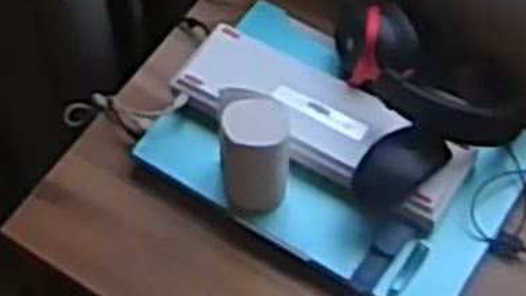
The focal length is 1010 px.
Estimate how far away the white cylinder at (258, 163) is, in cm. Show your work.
Opposite edges: (254, 97), (253, 215)
True size ≈ 11.6 cm
Size in the image = √((254 - 253)² + (215 - 97)²) = 118 px
Distance from the camera = focal length × true size / size in the image = 1010 × 11.6 / 118 = 99.3 cm
